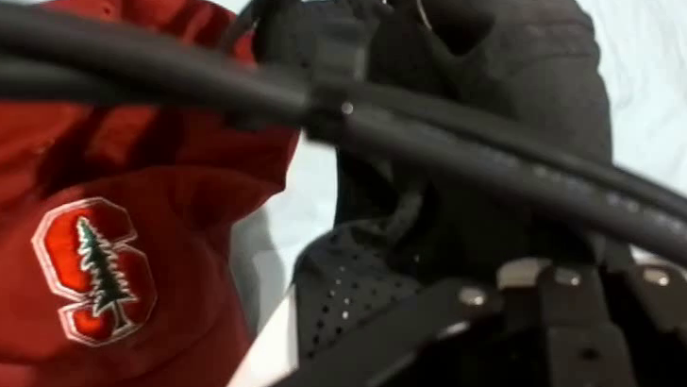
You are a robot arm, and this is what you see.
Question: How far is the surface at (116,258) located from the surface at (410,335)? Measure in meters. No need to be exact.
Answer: 0.21 meters

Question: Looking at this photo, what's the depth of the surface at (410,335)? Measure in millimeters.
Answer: 109 millimeters

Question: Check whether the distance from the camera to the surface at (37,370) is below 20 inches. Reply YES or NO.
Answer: YES

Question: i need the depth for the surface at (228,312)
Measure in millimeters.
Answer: 343 millimeters

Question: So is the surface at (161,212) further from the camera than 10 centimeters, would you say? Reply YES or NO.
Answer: YES

